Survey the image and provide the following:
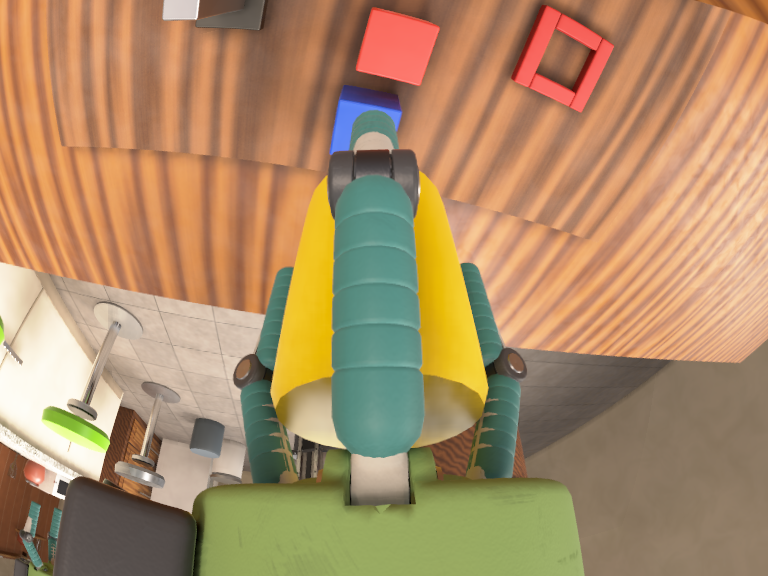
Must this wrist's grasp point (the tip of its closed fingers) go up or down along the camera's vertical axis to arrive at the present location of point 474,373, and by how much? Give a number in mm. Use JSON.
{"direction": "down", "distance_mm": 38}

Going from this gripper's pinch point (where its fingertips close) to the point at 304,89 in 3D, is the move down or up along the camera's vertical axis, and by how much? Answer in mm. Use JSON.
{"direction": "up", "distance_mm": 162}

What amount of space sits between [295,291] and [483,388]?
0.063 meters

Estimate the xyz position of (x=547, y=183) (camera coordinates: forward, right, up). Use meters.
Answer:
(0.351, 0.182, 0.116)

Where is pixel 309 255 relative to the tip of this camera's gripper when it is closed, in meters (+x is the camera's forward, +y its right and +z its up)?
(-0.019, -0.022, -0.005)

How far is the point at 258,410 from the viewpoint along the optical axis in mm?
103

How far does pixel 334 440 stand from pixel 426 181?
10.9cm

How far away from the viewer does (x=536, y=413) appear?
9.887 feet

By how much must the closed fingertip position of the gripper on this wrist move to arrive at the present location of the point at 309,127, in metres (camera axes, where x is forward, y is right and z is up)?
(0.171, -0.067, 0.135)

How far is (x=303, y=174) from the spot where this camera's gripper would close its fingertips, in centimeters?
26.5

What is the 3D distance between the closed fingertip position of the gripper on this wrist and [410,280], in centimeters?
8.1

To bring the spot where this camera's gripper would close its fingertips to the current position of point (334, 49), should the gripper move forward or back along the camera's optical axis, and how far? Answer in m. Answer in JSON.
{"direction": "forward", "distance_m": 0.117}

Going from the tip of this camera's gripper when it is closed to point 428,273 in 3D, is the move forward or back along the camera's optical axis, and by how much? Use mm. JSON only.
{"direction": "back", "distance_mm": 31}

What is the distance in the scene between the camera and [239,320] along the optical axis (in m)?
1.817

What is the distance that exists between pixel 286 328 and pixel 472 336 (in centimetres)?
5.4

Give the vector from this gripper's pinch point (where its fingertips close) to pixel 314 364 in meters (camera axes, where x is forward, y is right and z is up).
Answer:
(-0.051, -0.014, -0.034)

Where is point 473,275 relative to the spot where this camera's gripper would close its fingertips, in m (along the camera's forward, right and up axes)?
(0.011, 0.040, -0.010)

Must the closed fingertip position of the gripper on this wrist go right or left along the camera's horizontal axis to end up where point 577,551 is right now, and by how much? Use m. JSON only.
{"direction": "right", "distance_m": 0.035}

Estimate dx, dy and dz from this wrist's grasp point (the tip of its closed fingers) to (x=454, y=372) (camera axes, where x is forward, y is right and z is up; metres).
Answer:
(-0.049, 0.020, -0.036)

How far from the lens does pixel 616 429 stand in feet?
9.805
